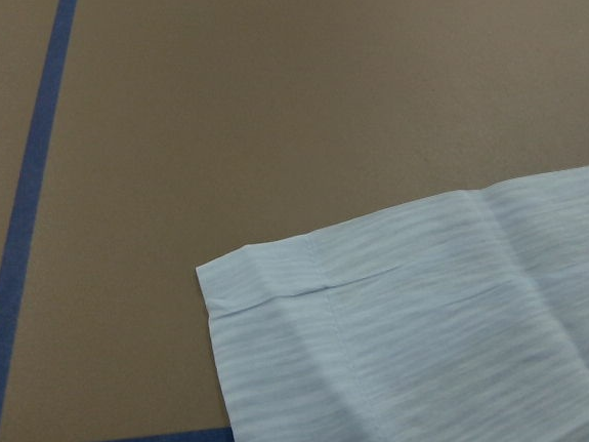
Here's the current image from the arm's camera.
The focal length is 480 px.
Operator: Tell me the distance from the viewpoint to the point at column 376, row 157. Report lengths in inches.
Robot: around 9.2 in
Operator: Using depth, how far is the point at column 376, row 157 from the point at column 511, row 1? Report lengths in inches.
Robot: around 7.0 in
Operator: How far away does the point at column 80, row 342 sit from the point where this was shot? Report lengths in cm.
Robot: around 17.3 cm
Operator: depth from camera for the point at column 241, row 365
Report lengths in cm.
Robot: around 17.4 cm
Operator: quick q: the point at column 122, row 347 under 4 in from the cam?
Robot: no
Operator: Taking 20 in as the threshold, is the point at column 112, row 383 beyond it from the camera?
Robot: no
